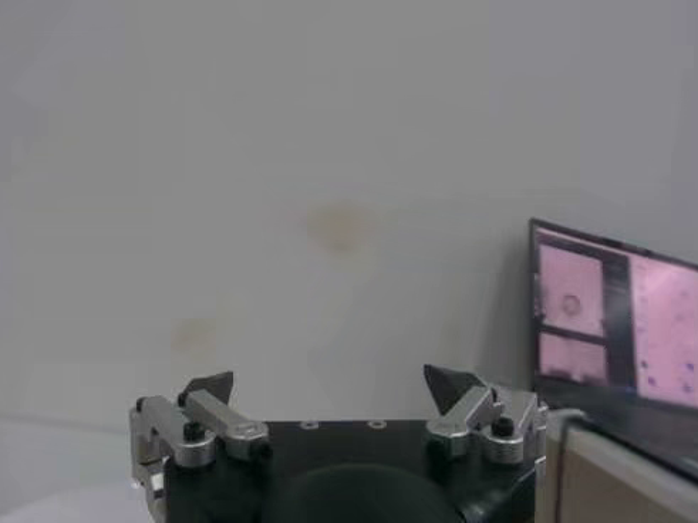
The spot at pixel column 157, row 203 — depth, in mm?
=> The camera is 572 millimeters from the spot at pixel column 157, row 203.
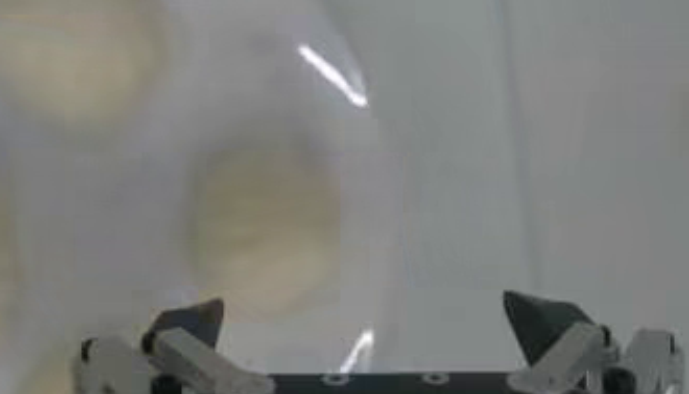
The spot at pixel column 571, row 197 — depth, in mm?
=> The camera is 477 millimeters from the spot at pixel column 571, row 197.
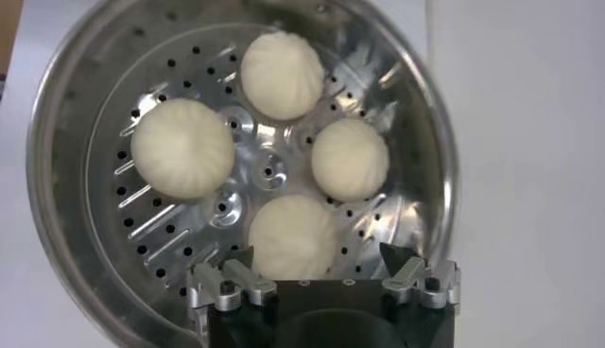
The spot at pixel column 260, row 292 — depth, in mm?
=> The camera is 145 millimeters from the spot at pixel column 260, row 292.
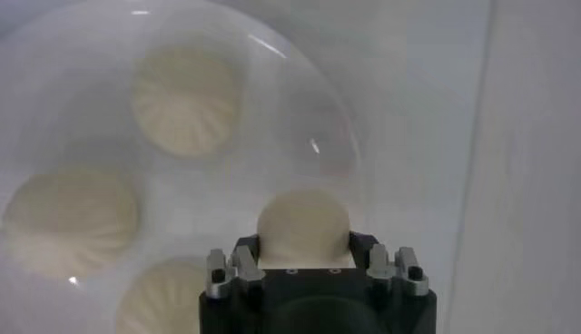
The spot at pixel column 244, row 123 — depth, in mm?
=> The camera is 269 millimeters from the spot at pixel column 244, row 123.
